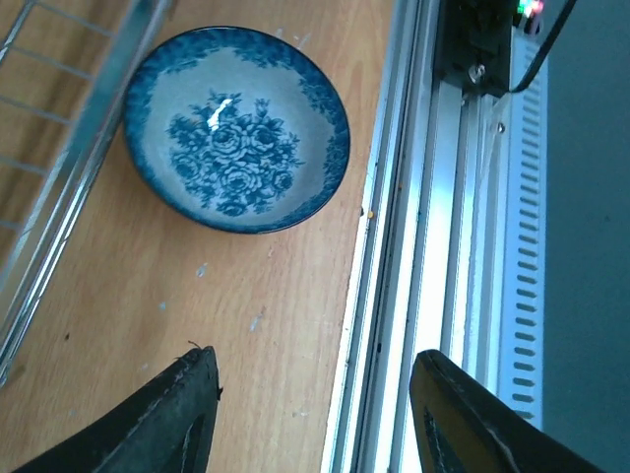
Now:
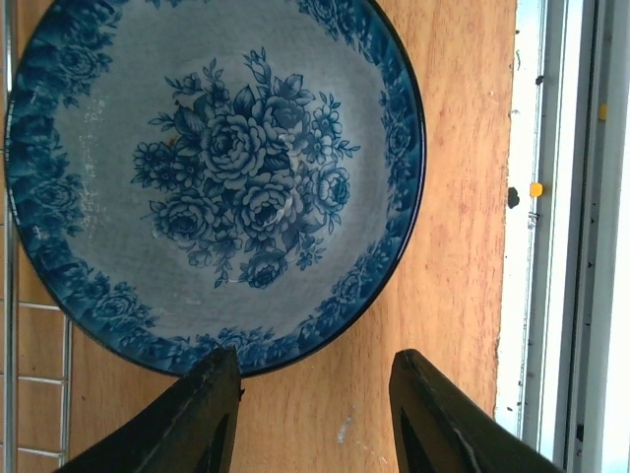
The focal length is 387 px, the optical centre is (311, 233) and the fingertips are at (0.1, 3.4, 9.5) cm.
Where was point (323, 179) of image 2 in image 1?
[277, 174]
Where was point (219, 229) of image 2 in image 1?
[206, 180]
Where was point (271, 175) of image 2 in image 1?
[246, 164]
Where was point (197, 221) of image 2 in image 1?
[194, 171]
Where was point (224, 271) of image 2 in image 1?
[207, 203]
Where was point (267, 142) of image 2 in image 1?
[249, 146]
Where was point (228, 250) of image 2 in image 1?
[210, 194]
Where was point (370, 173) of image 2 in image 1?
[308, 176]
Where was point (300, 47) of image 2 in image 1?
[289, 107]
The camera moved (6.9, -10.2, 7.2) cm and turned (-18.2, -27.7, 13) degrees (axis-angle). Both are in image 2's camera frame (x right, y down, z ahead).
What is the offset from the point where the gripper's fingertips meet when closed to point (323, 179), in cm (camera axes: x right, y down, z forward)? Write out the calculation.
Match in image 1: (277, 174)
Lens distortion: small
With the camera's turn undone = (277, 174) rotated by (18.2, 27.7, -13) degrees = (448, 13)
Disparity in y = 13 − 179 = -166 px
Pixels from centre = 13 − 233 = -220 px
Depth = (focal length × move down − pixels from centre × move ahead) ÷ disparity = (387 × (-10.2) − (-220) × 7.2) ÷ (-166) = (-3947.4 − (-1584)) ÷ (-166) = -2363.4 ÷ (-166) = 14.2 cm
Right of the camera = (x − centre x) × depth ÷ focal length = (323 − 311) × 14.2 ÷ 387 = 0.4 cm
Down from the camera = (y − centre y) × depth ÷ focal length = (179 − 233) × 14.2 ÷ 387 = -2.0 cm
Offset = (right, down, depth) − fingertips = (0.4, -2.0, 14.2) − (0.1, 3.4, 9.5) = (0.3, -5.4, 4.7) cm
Between the fingers? no
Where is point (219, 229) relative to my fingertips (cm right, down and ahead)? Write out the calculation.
Match in image 1: (206, 180)
Lens distortion: small
With the camera's turn undone = (206, 180) rotated by (18.2, 27.7, -13) degrees = (371, 51)
Disparity in y = 51 − 229 = -178 px
Pixels from centre = 51 − 233 = -182 px
Depth = (focal length × move down − pixels from centre × move ahead) ÷ disparity = (387 × (-10.2) − (-182) × 7.2) ÷ (-178) = (-3947.4 − (-1310.4)) ÷ (-178) = -2637 ÷ (-178) = 14.8 cm
Right of the camera = (x − centre x) × depth ÷ focal length = (219 − 311) × 14.8 ÷ 387 = -3.5 cm
Down from the camera = (y − centre y) × depth ÷ focal length = (229 − 233) × 14.8 ÷ 387 = -0.2 cm
Offset = (right, down, depth) − fingertips = (-3.5, -0.2, 14.8) − (0.1, 3.4, 9.5) = (-3.6, -3.6, 5.3) cm
Between the fingers? no
